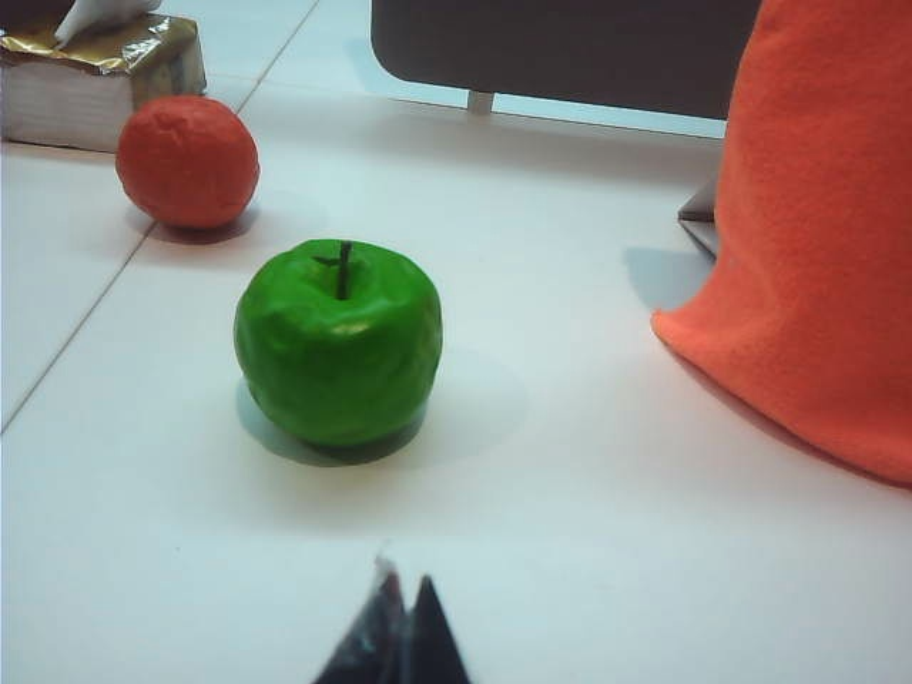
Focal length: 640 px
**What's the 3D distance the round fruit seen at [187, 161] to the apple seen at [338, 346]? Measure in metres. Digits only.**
0.18

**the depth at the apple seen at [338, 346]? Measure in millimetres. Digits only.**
223

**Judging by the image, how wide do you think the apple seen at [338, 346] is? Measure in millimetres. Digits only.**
78

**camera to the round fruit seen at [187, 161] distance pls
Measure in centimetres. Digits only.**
34

